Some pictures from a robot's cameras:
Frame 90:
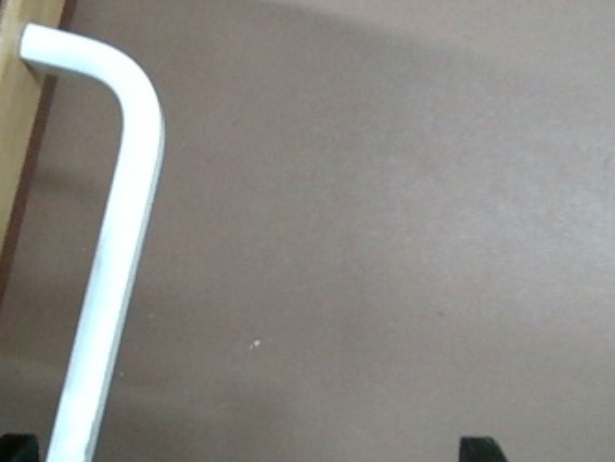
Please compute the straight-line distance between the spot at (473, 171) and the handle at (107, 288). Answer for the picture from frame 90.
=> ~19.7 cm
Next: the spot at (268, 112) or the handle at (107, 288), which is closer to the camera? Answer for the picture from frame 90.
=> the handle at (107, 288)
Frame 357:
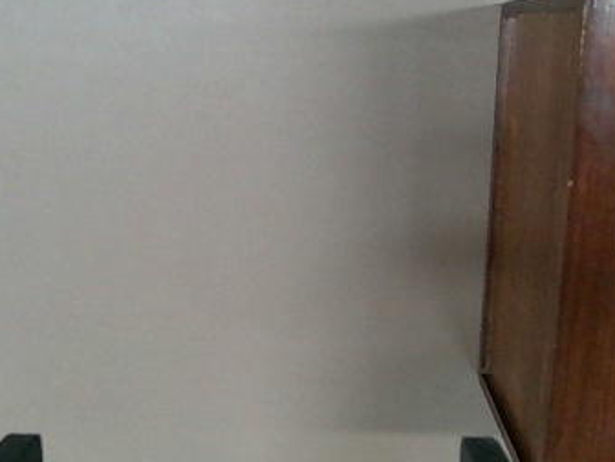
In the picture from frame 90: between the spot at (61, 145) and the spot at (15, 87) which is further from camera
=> the spot at (61, 145)
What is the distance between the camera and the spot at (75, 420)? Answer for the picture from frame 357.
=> ~71.9 cm
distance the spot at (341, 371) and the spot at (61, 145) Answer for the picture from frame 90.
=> ~14.8 cm
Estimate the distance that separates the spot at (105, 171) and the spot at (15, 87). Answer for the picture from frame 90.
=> ~15.1 cm
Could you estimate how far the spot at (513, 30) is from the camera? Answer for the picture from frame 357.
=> ~58.1 cm
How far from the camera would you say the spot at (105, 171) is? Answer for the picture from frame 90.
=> ~29.0 cm
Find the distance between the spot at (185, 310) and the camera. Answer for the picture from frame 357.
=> ~68.4 cm
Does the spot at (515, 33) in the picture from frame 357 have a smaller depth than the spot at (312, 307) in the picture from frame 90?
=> no
